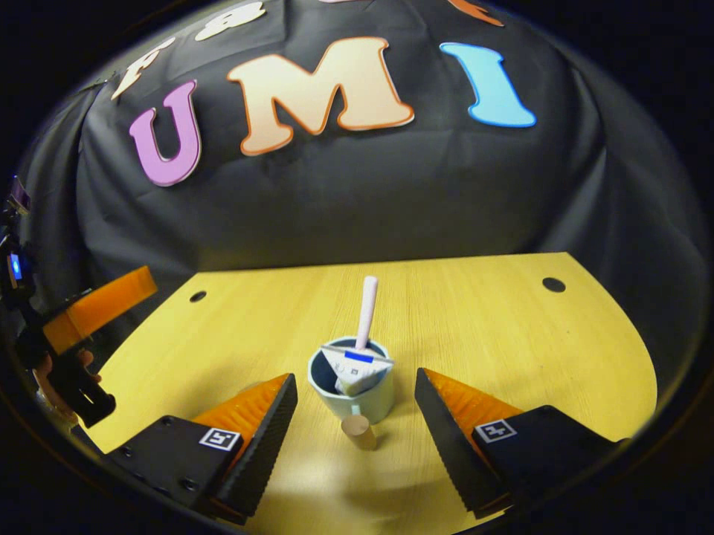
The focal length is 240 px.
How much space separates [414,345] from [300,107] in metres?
0.53

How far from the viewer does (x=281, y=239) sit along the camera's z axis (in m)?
0.54

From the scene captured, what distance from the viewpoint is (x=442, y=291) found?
0.42 meters

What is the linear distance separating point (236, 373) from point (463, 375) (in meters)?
0.32

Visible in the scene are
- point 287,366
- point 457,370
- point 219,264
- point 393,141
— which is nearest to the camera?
point 457,370

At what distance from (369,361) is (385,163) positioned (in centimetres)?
40.8

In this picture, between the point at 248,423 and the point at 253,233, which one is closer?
the point at 248,423

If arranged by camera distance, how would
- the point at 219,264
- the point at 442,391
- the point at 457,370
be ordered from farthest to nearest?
the point at 219,264, the point at 457,370, the point at 442,391

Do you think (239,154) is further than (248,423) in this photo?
Yes

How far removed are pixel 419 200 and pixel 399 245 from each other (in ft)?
0.41

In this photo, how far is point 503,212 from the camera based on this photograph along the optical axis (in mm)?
457

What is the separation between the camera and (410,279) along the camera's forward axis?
1.575 feet

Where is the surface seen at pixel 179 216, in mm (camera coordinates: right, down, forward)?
(-467, -157, 487)

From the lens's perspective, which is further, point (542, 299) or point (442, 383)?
point (542, 299)

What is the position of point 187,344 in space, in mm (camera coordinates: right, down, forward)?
(-332, 168, 355)

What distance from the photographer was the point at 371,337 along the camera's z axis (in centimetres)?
34.4

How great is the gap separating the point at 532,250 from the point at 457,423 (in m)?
0.61

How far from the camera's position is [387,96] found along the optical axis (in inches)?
13.55

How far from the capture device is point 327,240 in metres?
0.54

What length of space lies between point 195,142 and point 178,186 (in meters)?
0.14

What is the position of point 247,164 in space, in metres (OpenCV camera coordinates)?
(-0.238, -0.257, 0.435)

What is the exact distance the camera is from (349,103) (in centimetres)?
35.8

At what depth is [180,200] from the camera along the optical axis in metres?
0.47
